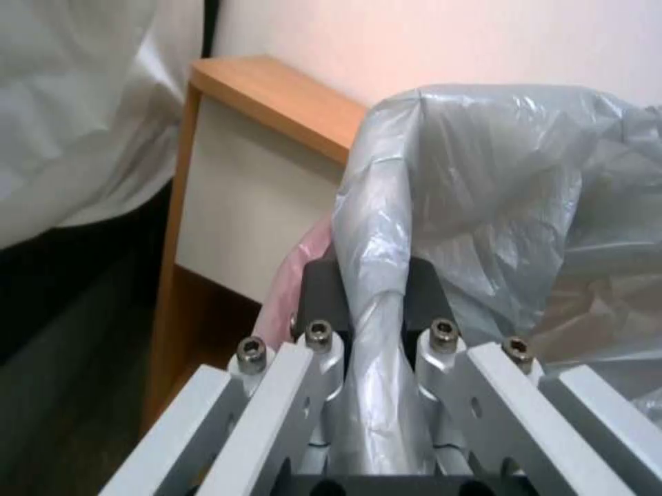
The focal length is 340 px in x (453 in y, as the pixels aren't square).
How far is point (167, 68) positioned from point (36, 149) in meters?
0.259

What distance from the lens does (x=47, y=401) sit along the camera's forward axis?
0.462 metres

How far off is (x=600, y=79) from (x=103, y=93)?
74.5 centimetres

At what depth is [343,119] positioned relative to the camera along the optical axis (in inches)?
16.35

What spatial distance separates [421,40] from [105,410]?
69.3 centimetres

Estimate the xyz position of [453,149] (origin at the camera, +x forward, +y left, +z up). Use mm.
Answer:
(135, -49, 30)

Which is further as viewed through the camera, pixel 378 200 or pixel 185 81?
pixel 185 81

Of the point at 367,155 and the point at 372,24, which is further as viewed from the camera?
the point at 372,24

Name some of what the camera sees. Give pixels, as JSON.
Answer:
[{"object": "garbage bag", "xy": [496, 199]}]

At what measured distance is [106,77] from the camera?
0.185 metres

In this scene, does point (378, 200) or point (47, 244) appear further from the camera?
point (47, 244)

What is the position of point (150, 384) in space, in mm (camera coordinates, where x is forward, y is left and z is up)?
(436, 235, -132)

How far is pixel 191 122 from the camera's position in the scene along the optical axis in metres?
0.320

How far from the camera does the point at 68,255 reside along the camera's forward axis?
34.7 centimetres

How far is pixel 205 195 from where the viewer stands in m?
0.345

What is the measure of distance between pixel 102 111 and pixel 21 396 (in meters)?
0.379

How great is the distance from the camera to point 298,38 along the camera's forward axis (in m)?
0.599

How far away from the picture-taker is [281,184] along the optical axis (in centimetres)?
33.5
